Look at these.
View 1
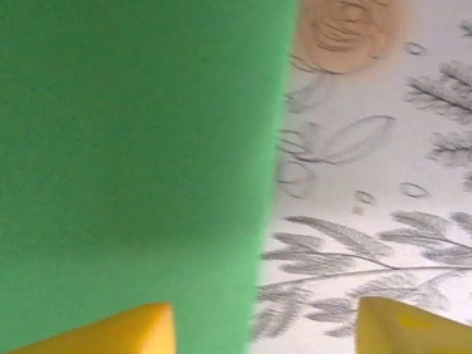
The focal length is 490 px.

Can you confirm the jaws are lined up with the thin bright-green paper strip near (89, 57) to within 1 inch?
Nope.

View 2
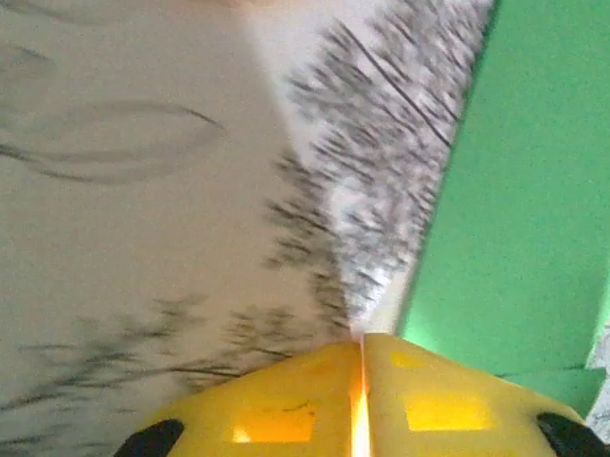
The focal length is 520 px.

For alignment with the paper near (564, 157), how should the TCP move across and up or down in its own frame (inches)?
Right: 1.9 inches and up: 0.9 inches.

